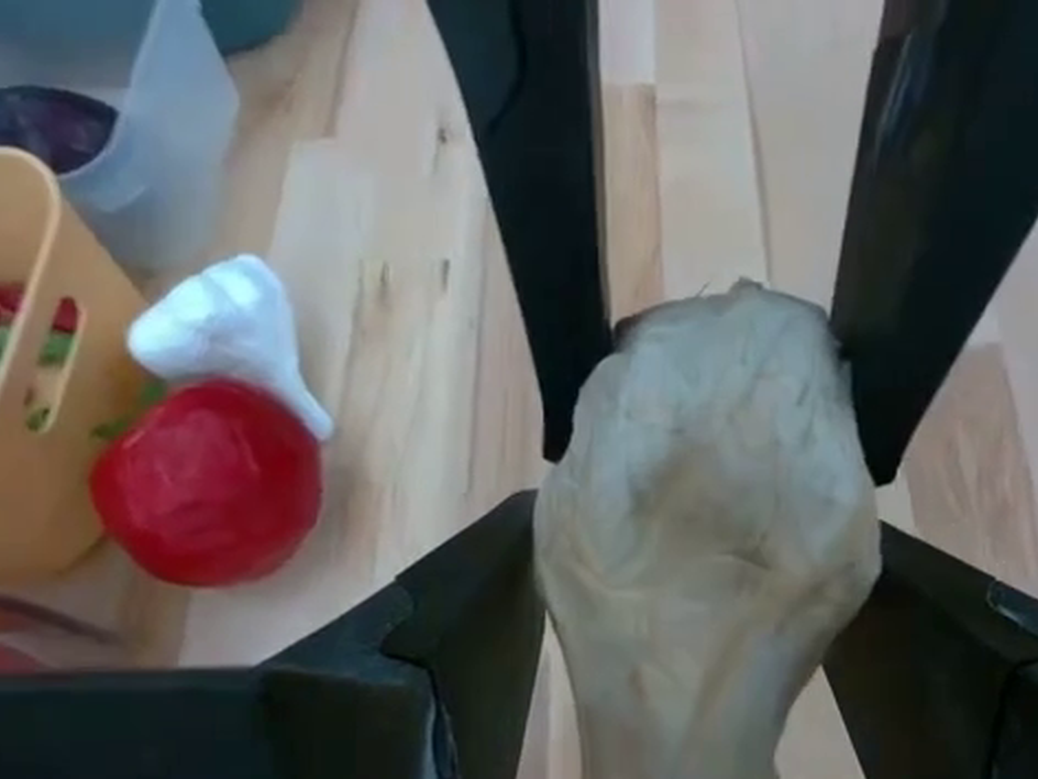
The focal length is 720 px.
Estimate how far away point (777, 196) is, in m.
0.317
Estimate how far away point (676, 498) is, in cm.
6.9
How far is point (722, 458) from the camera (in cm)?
6.9
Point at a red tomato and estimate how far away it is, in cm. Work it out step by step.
Pixel: (205, 480)
Edges: (143, 416), (284, 557)
Apparent span = sqrt((284 - 143)^2 + (557 - 416)^2) = 199 px
True span ≈ 6.2 cm
Depth = focal length * true span / apparent span = 720 * 6.2 / 199 = 22.4 cm
